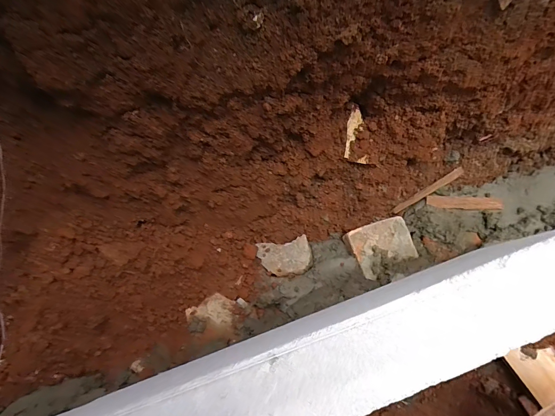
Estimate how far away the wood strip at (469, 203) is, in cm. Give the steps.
Edge pixels: (425, 201), (503, 205)
Real size ≈ 13.5 cm
Apparent size = √((503 − 425)² + (205 − 201)²) = 78 px
Focal length ≈ 320 px
Depth = focal length × real size ÷ apparent size = 320 × 13.5 ÷ 78 = 55.4 cm
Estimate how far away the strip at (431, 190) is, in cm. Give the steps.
Edge pixels: (392, 213), (463, 169)
Real size ≈ 14.6 cm
Apparent size = √((463 − 392)² + (213 − 169)²) = 84 px
Depth = focal length × real size ÷ apparent size = 320 × 14.6 ÷ 84 = 55.6 cm
